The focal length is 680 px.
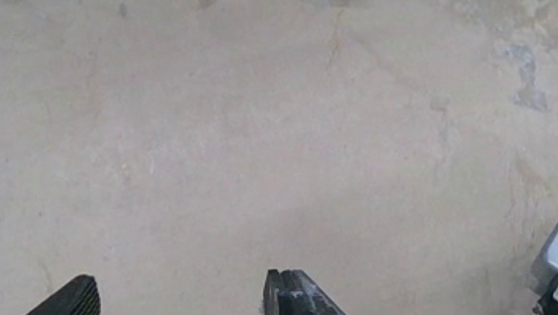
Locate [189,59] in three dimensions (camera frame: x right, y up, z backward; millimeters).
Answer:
(-60, 65, -449)

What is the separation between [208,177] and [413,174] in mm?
141

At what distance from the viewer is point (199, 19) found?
46.1 cm

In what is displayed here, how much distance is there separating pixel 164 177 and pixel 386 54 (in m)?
0.187

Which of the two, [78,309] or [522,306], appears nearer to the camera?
[78,309]

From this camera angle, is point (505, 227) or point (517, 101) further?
point (517, 101)

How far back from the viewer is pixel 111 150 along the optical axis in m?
0.412

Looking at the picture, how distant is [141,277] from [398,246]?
0.166 m

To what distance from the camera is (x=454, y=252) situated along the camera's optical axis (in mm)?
453

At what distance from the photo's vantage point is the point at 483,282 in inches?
17.77

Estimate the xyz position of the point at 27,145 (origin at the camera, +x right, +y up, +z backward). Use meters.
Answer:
(-0.152, 0.007, -0.399)

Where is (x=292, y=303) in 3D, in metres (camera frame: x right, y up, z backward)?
(0.002, -0.026, -0.122)

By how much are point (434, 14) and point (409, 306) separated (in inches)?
8.68

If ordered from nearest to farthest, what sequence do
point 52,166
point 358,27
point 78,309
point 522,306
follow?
point 78,309
point 52,166
point 522,306
point 358,27

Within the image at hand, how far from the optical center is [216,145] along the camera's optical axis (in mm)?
432

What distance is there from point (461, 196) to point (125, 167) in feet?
0.742

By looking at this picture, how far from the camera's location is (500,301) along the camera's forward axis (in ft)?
1.476

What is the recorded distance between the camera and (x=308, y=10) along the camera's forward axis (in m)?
0.488

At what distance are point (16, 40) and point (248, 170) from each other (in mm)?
169

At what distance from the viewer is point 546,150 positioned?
502 millimetres

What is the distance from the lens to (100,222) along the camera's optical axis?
0.395m

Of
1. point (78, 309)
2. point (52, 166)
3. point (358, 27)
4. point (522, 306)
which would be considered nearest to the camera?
point (78, 309)
